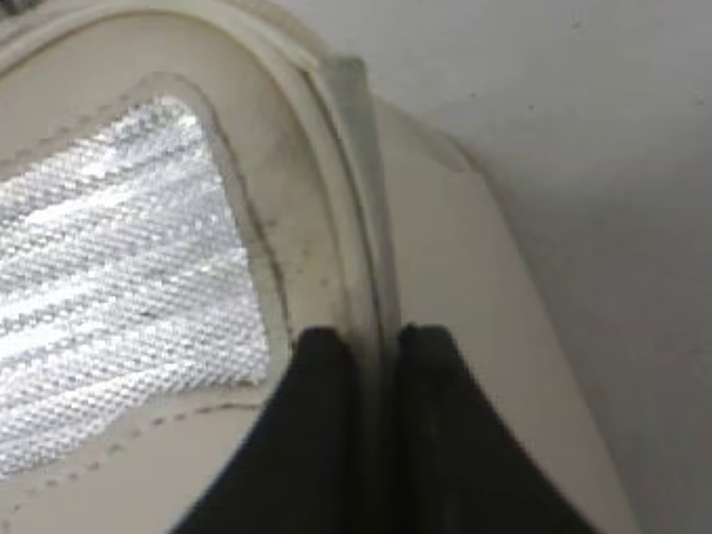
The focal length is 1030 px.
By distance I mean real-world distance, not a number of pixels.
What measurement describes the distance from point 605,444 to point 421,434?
134mm

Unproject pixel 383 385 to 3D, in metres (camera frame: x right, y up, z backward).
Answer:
(0.003, -0.013, -0.110)

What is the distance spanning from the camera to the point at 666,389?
0.701ft

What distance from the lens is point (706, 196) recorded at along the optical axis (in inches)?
8.30

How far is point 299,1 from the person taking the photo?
0.246 m

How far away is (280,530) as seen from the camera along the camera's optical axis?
0.263ft

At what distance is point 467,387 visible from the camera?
103 mm

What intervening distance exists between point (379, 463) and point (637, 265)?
0.412 feet

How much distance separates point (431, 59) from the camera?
0.233 meters

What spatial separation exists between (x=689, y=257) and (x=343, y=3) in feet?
0.324

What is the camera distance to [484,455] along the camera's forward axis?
3.57 inches

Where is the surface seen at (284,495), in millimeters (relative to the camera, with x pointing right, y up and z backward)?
(-6, -18, -85)

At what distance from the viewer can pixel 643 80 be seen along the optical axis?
21.5cm

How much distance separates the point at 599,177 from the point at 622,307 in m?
0.028

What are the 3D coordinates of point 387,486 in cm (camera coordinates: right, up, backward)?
(0.3, -2.2, -10.6)

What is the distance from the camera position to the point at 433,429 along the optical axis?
0.095 m
